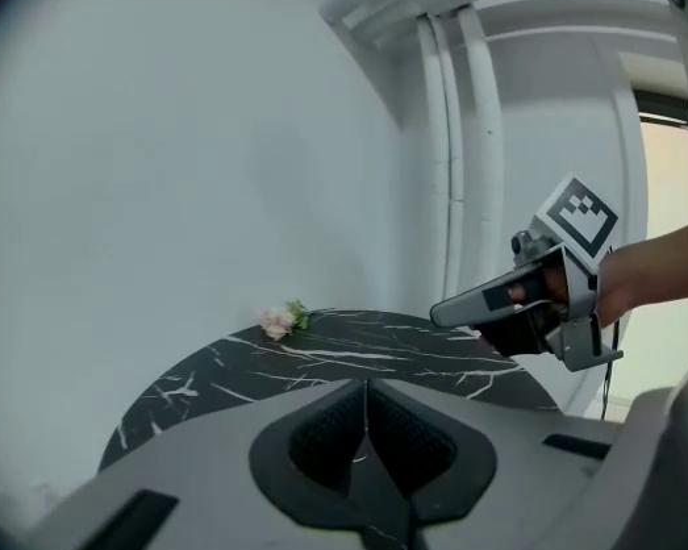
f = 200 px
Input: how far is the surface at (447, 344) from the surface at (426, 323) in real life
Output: 12.0 centimetres
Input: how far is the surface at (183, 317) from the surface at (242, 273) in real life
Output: 21.0 centimetres
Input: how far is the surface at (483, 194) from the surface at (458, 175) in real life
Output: 12.2 centimetres
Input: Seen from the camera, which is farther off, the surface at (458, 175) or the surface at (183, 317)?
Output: The surface at (458, 175)
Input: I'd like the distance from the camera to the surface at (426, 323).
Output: 55.7 centimetres
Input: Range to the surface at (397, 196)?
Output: 102.3 centimetres
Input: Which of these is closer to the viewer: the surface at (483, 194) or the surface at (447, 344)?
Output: The surface at (447, 344)
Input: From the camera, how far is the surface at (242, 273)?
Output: 57.0 centimetres
